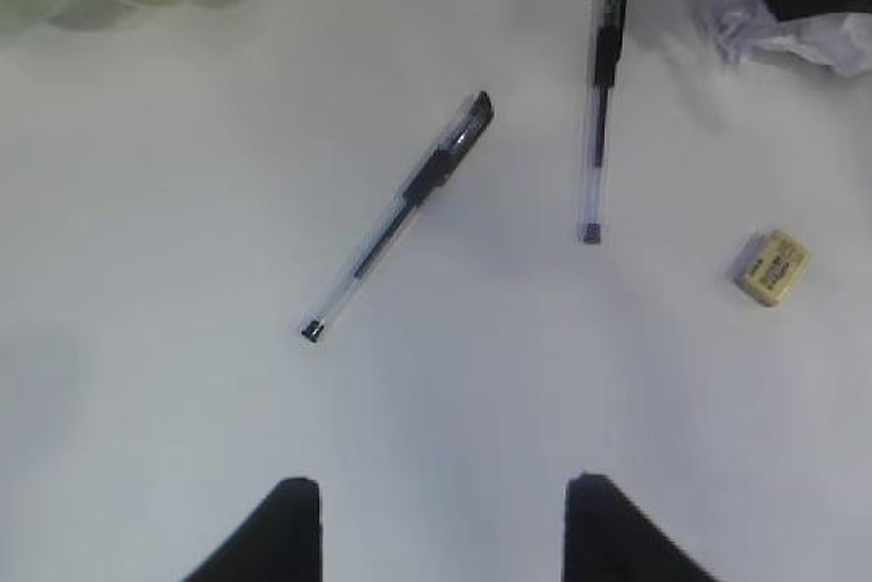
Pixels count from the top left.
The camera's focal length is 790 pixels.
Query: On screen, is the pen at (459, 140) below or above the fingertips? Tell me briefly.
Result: The pen at (459, 140) appears above the fingertips in the picture.
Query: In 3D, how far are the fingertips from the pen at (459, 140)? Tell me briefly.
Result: The separation between the fingertips and the pen at (459, 140) measures 29.6 centimetres.
